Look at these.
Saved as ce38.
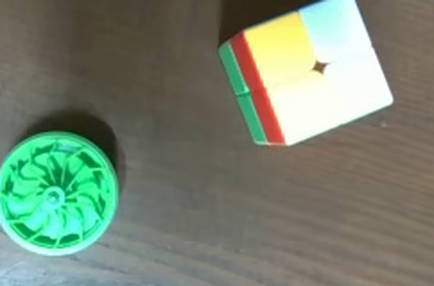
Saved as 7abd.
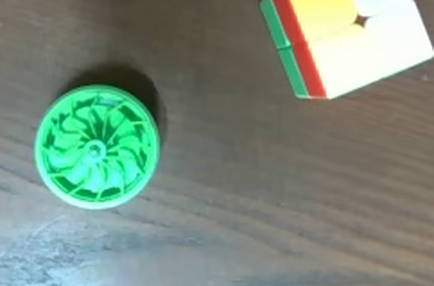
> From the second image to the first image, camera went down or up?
up
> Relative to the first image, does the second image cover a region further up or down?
down
